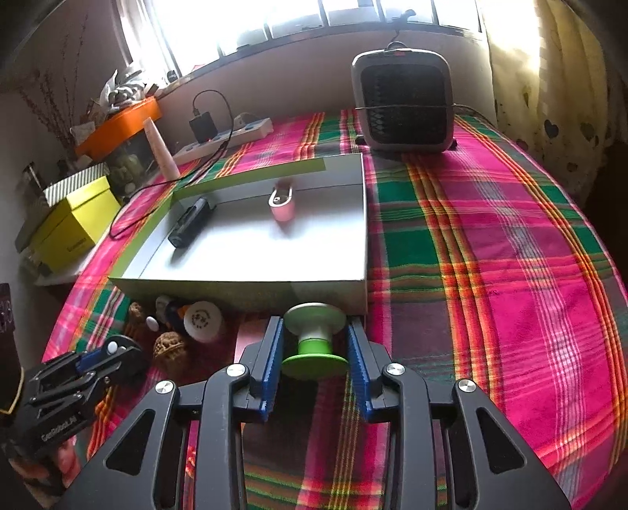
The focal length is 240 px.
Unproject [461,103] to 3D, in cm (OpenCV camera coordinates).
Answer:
(37.8, -40.2, 42.1)

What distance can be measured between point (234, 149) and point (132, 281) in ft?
1.156

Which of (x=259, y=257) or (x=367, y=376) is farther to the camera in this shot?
(x=259, y=257)

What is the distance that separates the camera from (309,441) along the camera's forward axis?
0.099 m

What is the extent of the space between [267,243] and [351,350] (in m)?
0.130

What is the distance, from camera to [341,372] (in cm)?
10.4

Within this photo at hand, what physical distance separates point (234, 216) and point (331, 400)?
20.2cm

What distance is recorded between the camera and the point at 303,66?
1.425 feet

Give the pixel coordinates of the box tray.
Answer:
(361, 220)

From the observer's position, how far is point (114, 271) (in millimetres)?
185

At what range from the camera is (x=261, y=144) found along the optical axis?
401 mm

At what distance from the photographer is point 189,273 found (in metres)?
0.204

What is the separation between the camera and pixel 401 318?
134mm

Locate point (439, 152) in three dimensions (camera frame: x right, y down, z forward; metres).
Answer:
(0.156, -0.136, 0.243)

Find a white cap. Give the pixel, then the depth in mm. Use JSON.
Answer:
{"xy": [202, 320], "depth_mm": 140}

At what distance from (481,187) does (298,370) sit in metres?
0.238

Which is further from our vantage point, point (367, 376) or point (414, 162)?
point (414, 162)

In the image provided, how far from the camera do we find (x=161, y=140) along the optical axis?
35.5cm

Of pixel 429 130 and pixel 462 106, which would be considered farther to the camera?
pixel 462 106
